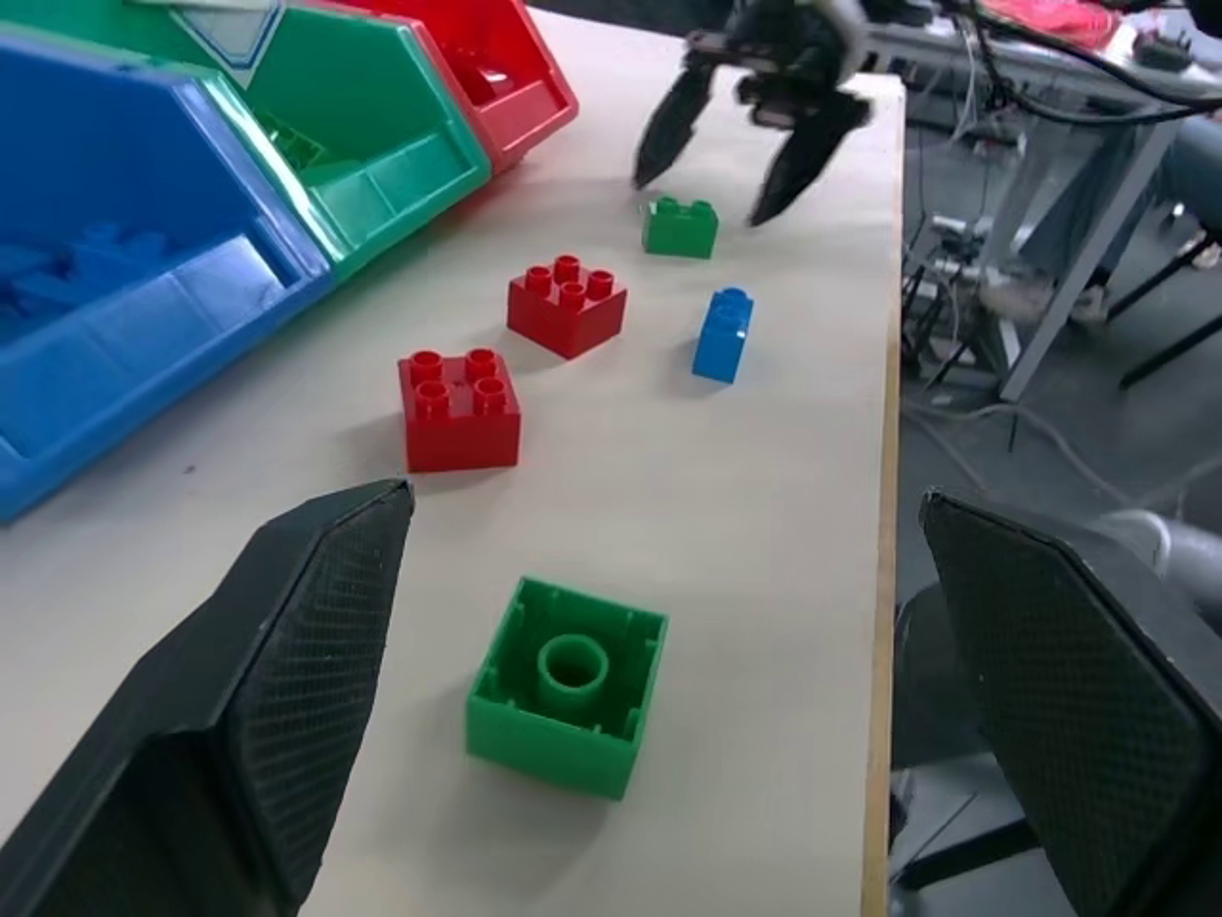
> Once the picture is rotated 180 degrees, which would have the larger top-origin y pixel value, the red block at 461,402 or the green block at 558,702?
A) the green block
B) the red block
B)
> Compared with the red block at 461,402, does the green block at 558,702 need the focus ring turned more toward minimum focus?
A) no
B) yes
B)
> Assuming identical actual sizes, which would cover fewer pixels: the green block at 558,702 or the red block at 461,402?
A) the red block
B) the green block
A)
